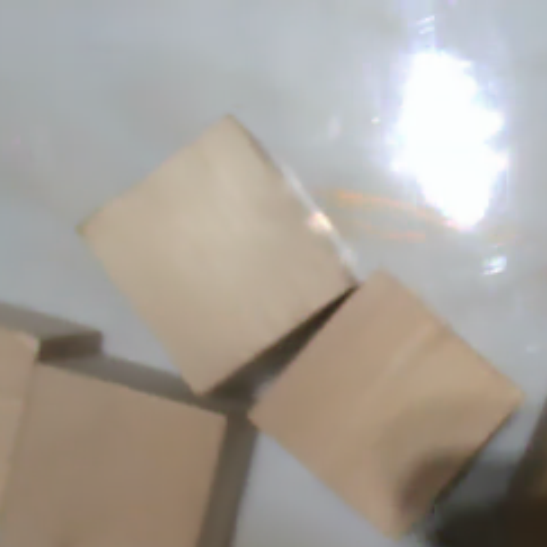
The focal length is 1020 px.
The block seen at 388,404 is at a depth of 24.7 centimeters.
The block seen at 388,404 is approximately 4.8 centimeters in width.
